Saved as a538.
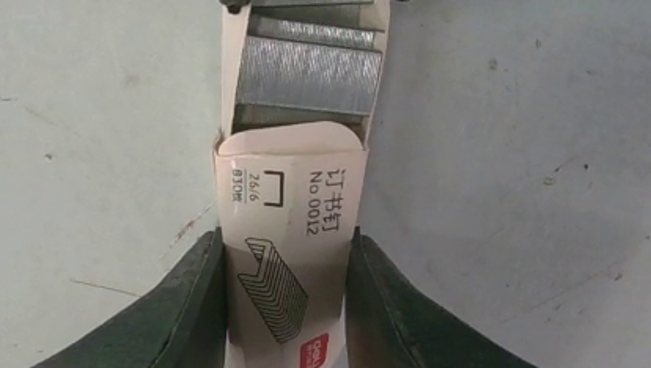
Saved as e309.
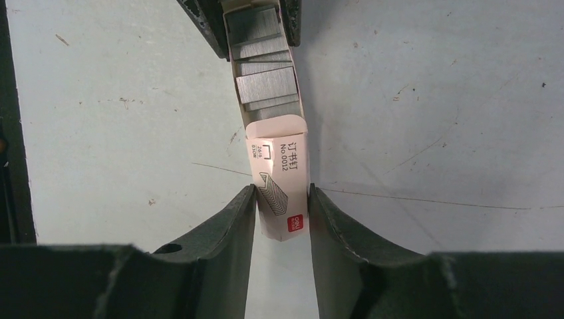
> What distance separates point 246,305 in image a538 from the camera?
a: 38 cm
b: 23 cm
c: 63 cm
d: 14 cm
d
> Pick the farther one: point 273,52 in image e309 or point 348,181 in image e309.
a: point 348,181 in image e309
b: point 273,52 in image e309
a
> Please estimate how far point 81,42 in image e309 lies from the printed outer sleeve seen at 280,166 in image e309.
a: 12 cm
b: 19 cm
a
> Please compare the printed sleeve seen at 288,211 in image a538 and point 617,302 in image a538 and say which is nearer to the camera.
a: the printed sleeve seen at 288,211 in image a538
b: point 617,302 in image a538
a
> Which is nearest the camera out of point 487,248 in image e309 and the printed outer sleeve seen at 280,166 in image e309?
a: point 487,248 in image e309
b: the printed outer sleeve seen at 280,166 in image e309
b
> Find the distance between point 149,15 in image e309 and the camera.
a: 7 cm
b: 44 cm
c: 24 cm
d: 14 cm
d
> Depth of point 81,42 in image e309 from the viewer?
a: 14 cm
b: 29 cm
a
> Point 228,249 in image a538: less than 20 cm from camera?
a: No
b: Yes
b
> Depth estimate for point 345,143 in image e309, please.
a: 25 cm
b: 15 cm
b
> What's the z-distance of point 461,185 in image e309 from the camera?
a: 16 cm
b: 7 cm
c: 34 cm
a
